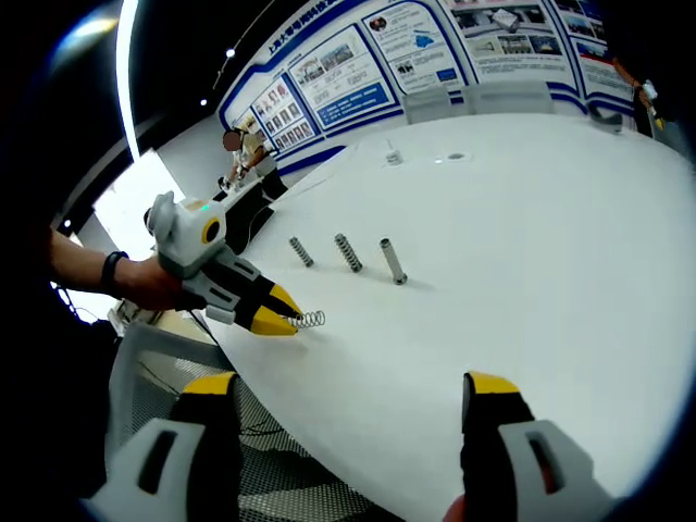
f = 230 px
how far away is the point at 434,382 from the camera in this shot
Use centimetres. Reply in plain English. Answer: It's roughly 16.3 cm from the lens.
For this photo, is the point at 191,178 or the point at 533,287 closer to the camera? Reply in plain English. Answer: The point at 533,287, by the look of it.
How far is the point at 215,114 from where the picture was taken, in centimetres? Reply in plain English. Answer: It's about 337.2 cm away.
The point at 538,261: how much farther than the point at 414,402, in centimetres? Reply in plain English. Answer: Something like 3.0 cm.
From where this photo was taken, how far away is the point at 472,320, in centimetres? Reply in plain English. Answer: Roughly 18.6 cm from the viewpoint.
